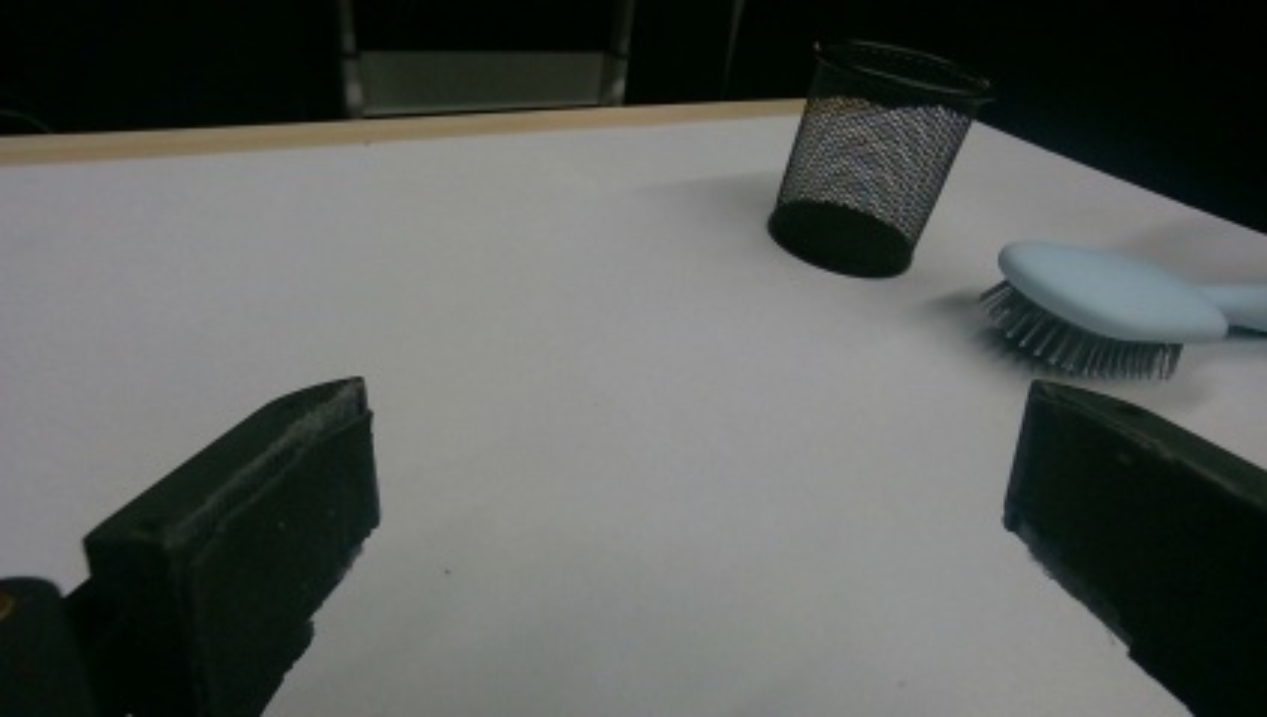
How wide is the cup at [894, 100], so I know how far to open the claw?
The estimated width of the cup at [894, 100] is 0.074m.
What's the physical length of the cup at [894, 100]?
The maximum extent of the cup at [894, 100] is roughly 0.124m.
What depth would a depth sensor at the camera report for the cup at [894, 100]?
The depth of the cup at [894, 100] is 0.295m.
